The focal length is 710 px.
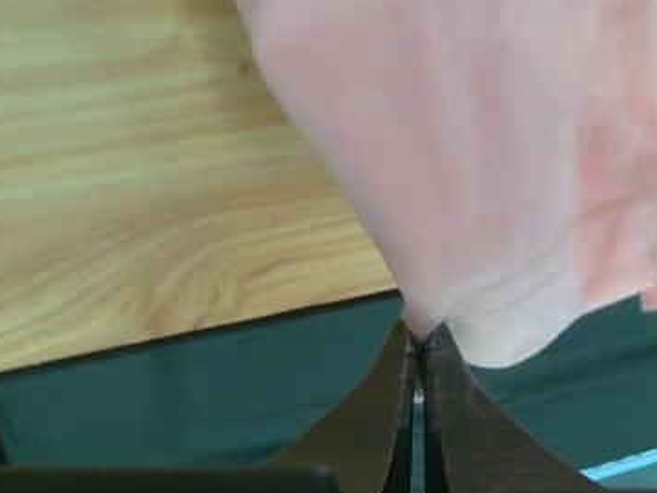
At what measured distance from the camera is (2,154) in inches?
7.36

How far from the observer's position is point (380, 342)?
0.24 meters

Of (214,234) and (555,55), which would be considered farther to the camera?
(214,234)

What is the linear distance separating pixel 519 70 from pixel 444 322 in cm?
6.9

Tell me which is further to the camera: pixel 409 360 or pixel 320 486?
pixel 409 360

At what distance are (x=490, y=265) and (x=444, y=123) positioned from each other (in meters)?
0.04

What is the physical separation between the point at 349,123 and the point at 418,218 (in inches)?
1.10

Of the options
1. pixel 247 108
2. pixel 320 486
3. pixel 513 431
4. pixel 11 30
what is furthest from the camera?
pixel 247 108

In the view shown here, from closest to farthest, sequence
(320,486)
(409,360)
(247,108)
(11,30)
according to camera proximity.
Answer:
(320,486) → (409,360) → (11,30) → (247,108)

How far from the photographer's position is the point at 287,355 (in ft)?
0.78

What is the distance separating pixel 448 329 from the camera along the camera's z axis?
5.58 inches

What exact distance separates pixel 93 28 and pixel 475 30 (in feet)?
0.29

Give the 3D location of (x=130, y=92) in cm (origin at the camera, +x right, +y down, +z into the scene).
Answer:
(-4.8, -3.8, 18.4)

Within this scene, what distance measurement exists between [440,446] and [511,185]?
10.1 centimetres

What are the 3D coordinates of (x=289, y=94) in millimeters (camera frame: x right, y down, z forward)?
(-9, -36, 171)

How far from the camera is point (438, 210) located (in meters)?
0.17

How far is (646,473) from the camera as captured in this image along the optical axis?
12.44 inches

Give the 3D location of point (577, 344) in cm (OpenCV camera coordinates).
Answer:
(9.5, 3.7, 26.3)

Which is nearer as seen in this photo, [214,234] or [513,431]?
[513,431]

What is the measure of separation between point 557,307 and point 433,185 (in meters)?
0.04

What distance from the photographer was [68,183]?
194 millimetres

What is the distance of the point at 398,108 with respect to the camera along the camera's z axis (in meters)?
0.17

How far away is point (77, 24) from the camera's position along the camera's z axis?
0.17 metres
